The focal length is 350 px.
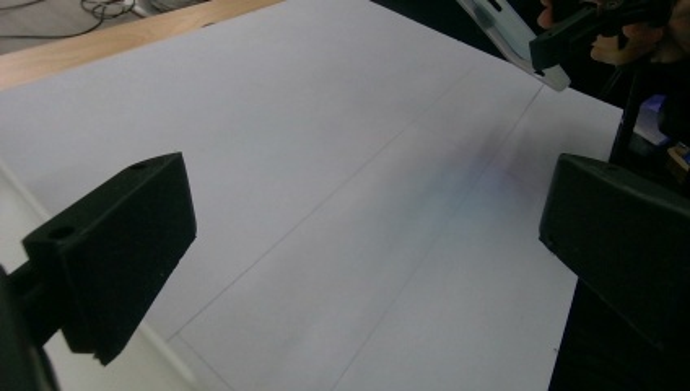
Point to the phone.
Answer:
(523, 36)

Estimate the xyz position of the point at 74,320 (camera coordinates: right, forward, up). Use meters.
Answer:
(-0.045, 0.058, -0.020)

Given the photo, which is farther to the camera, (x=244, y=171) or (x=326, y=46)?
(x=326, y=46)

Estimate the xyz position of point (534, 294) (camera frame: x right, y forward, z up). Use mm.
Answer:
(145, 270, -75)

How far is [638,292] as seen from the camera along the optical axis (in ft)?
0.215

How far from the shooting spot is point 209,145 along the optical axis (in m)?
0.318

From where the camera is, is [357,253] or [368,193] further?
[368,193]

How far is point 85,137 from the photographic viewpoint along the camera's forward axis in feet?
0.990

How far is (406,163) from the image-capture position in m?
0.344

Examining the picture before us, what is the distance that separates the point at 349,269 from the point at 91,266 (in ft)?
0.688

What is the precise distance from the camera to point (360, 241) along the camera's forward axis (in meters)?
0.275

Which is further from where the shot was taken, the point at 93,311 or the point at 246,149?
the point at 246,149

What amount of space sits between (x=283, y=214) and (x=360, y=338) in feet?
0.365

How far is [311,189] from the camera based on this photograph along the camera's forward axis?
0.303m

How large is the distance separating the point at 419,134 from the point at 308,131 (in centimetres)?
11.8

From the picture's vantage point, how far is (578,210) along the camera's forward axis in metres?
0.078

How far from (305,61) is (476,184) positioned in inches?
10.13

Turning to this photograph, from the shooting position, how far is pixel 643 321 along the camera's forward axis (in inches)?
2.57
